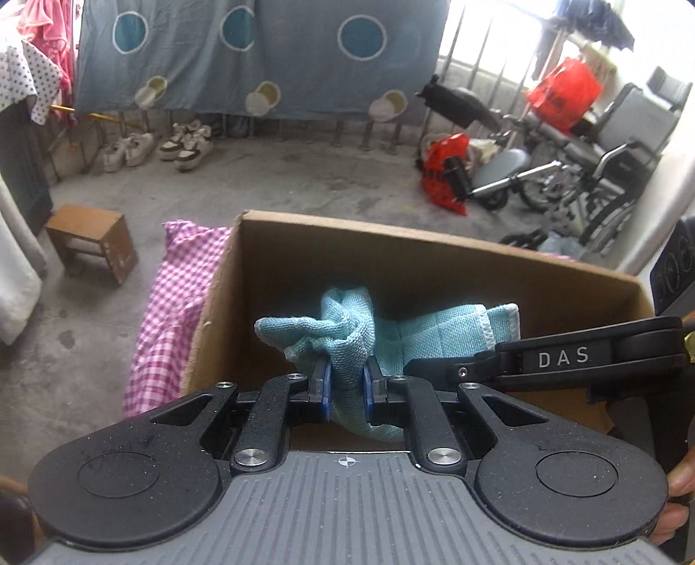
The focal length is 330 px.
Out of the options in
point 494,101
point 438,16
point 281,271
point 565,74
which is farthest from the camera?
point 494,101

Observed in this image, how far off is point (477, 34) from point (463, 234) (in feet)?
3.24

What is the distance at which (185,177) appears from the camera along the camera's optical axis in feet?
3.81

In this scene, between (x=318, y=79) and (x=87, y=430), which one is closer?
(x=87, y=430)

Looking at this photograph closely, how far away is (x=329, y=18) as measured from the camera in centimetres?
100.4

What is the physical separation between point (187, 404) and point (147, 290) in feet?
2.88

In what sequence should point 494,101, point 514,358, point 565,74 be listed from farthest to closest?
point 494,101 → point 565,74 → point 514,358

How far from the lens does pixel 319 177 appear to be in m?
1.29

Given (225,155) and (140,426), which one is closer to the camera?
(140,426)

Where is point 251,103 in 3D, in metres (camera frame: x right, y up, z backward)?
(-0.447, 0.840, -1.272)

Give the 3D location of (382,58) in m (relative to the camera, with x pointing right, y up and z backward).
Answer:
(0.144, 0.999, -1.162)

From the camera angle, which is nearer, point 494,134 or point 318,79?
point 494,134

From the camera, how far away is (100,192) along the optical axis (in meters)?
1.03

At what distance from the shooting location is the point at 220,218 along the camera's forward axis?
1028mm

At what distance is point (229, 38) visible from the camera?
3.317 ft

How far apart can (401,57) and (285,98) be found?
55.3cm

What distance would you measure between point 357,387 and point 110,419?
732 millimetres

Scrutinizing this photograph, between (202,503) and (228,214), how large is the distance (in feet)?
3.66

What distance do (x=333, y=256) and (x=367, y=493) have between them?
159 millimetres

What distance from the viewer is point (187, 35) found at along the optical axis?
95.4 centimetres

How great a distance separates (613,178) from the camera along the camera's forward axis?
79.1 cm

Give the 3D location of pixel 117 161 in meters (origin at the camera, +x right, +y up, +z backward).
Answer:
(-1.068, 0.575, -1.136)

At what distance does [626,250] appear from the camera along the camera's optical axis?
760mm
